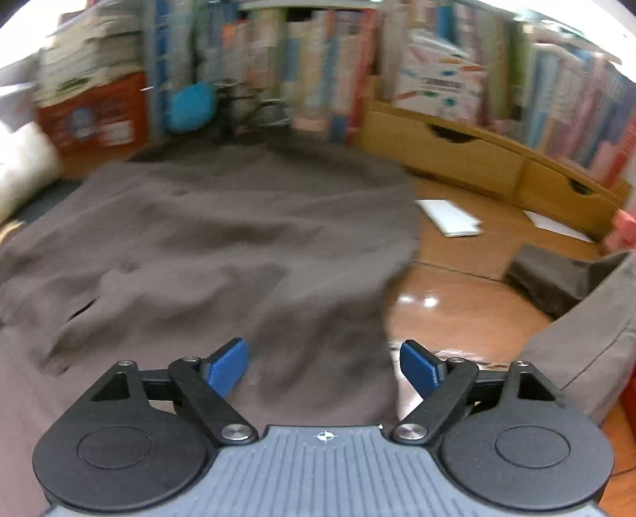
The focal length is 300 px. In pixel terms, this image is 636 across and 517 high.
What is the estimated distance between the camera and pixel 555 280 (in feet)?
0.696

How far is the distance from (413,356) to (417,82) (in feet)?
1.231

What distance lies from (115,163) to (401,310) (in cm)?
40.1

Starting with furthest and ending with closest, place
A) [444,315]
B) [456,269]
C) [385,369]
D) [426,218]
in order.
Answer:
[426,218] → [456,269] → [444,315] → [385,369]

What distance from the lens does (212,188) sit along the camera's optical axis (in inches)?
10.37

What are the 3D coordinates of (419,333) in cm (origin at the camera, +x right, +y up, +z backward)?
(6.4, -3.7, -19.3)

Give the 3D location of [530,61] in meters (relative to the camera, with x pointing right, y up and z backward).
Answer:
(0.328, 0.348, -0.292)

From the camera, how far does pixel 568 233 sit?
0.355 meters

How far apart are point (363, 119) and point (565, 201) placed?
1.186 feet

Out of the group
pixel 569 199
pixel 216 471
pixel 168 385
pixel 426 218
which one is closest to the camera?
pixel 216 471

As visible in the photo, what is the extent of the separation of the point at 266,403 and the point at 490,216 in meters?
0.351

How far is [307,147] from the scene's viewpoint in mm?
371

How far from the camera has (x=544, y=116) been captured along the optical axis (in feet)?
1.067

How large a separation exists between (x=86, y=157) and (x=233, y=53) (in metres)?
0.341

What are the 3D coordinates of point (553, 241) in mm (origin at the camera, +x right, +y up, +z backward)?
(320, 52, -325)

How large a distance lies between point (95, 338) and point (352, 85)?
43.6 cm

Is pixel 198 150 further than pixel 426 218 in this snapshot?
Yes

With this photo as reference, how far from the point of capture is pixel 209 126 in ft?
1.319

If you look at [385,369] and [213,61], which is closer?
[385,369]

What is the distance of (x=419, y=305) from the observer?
0.213m

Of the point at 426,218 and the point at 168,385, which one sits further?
the point at 426,218

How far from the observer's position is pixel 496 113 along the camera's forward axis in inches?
14.61

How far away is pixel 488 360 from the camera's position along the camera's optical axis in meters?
0.180
